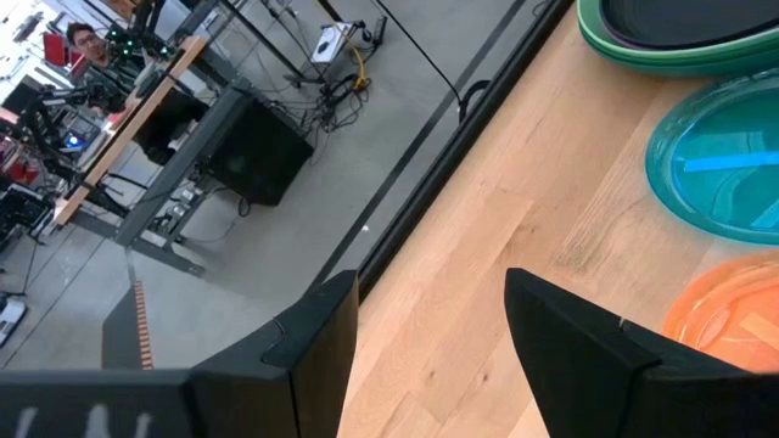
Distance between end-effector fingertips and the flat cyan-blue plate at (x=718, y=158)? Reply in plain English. Straight-line range from the fingertips to the flat cyan-blue plate at (x=718, y=158): 322 mm.
